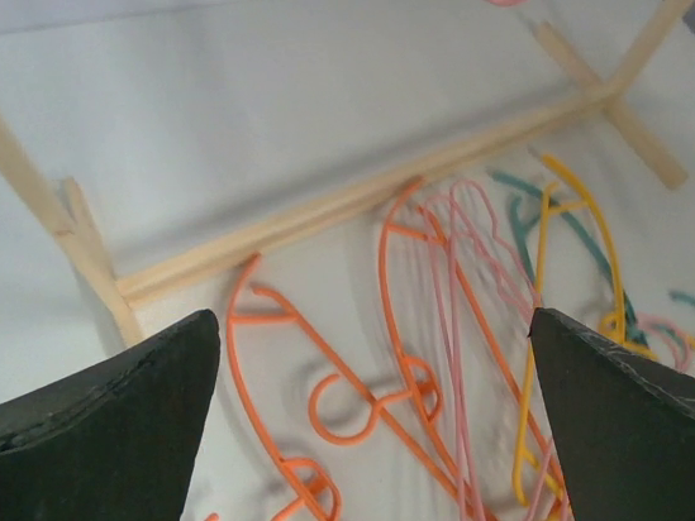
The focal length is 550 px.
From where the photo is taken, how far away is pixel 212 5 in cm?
66.4

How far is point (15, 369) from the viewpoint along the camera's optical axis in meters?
0.472

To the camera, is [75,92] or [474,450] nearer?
[474,450]

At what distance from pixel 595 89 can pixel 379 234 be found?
12.90 inches

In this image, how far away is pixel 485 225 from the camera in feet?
1.842

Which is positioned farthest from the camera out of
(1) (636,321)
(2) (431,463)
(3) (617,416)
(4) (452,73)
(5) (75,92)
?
(4) (452,73)

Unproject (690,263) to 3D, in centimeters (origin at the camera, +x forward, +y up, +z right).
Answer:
(56.0, -0.3, 37.0)

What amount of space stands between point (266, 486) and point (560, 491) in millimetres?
245

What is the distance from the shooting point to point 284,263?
1.728 ft

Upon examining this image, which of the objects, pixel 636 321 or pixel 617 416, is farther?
pixel 636 321

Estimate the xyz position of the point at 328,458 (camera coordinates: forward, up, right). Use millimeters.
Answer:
(452, -164, -15)

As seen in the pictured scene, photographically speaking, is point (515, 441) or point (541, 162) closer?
point (515, 441)

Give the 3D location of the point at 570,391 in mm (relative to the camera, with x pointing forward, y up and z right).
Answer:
(116, -29, 49)

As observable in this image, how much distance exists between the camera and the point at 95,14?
2.075 feet

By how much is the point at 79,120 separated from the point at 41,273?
0.176 metres

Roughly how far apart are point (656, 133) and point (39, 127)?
69.6 centimetres

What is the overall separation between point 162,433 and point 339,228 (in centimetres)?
44.2

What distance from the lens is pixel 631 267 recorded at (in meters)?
0.553

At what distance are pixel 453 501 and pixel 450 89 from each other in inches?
17.64

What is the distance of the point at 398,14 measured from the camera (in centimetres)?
68.2

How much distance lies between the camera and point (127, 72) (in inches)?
24.24

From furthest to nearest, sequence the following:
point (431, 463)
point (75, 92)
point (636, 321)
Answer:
point (75, 92) > point (636, 321) > point (431, 463)

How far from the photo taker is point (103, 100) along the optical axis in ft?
1.964
